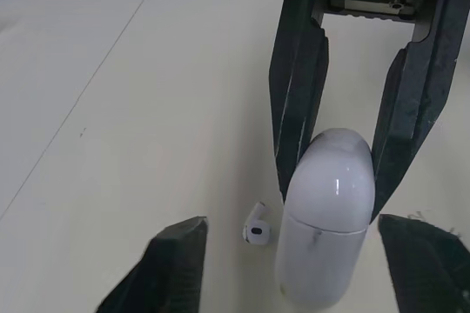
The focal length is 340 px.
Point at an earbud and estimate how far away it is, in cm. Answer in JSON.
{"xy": [255, 229], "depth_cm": 21.0}
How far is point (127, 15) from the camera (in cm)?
40.0
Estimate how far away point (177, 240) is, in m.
0.08
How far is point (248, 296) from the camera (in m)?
0.18
